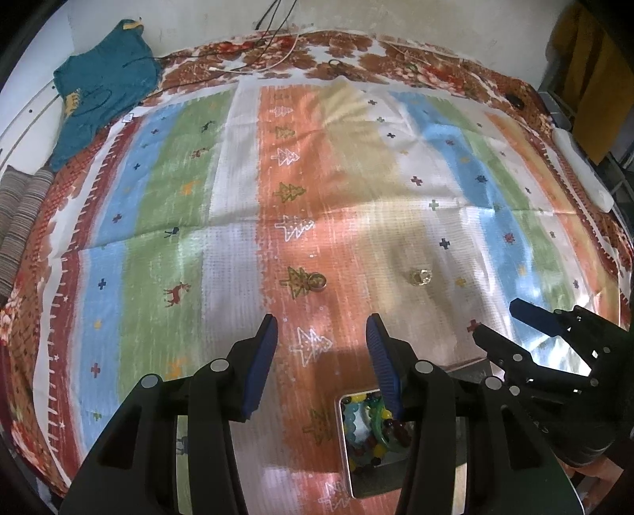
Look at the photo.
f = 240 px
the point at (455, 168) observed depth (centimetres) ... 36.3
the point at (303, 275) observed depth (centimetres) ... 26.1
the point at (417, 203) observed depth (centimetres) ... 30.2
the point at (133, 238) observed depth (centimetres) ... 25.3
